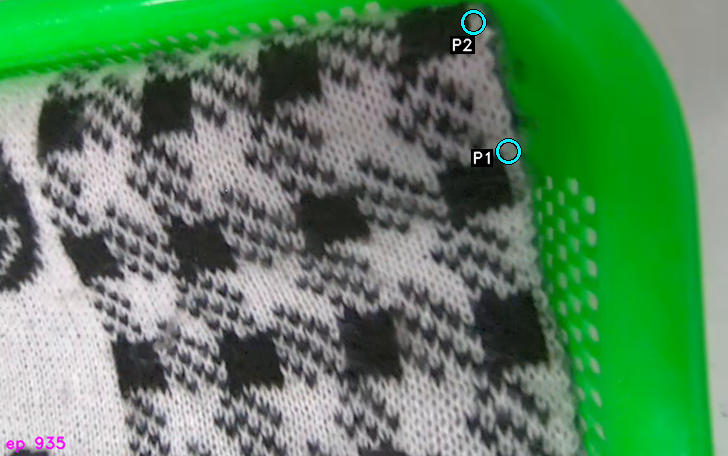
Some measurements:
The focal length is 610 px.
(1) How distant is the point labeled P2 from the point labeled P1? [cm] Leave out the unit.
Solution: 3.0
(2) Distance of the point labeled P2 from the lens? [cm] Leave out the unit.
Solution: 15.7
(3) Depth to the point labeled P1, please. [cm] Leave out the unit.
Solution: 16.4
